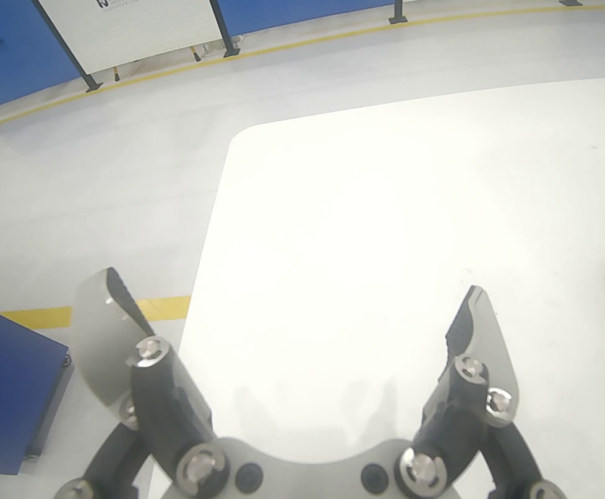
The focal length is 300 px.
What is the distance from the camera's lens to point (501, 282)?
0.28 meters

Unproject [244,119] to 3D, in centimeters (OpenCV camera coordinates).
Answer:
(-39.4, -88.9, 210.3)

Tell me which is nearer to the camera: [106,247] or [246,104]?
[106,247]

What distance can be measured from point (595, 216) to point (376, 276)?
0.25 meters

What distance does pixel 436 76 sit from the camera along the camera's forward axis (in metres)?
1.97

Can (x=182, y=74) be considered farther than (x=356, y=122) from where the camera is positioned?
Yes

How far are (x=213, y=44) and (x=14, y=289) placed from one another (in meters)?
2.83

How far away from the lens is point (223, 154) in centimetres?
186.9

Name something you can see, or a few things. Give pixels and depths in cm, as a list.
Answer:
- panels [117, 9]: 278.6 cm

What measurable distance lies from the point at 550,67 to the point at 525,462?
2604mm

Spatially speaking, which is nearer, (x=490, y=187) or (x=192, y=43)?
(x=490, y=187)

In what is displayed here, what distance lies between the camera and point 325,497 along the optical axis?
5.5 cm

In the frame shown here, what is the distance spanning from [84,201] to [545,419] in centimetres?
231.3

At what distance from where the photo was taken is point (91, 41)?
9.918 ft

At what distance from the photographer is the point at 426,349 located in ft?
0.83

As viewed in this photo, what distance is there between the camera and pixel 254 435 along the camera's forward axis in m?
0.24

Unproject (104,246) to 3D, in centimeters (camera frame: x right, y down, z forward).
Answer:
(-103.5, -1.6, 156.6)

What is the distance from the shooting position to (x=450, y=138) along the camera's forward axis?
1.415 feet
